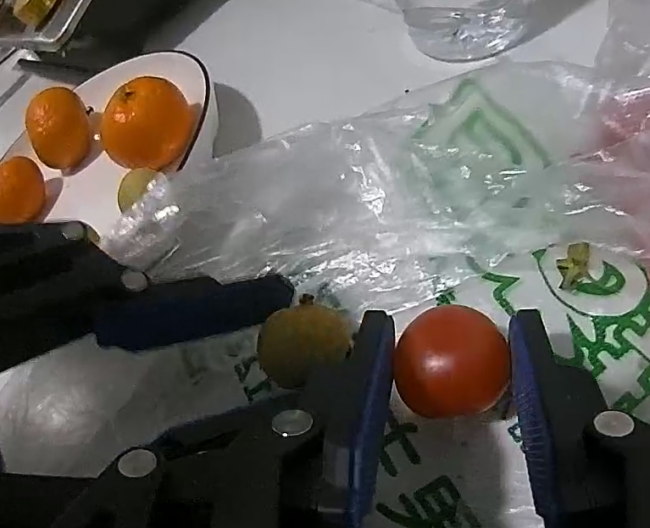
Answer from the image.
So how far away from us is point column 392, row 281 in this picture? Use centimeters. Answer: About 16.3 centimeters.
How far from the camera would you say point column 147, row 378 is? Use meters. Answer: About 0.182 meters.
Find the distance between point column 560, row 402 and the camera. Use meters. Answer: About 0.084 meters.
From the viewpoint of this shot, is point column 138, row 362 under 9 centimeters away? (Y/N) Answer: N.
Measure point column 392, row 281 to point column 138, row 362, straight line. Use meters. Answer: About 0.101 meters.
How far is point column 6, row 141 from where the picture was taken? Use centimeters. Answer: About 38.1 centimeters.
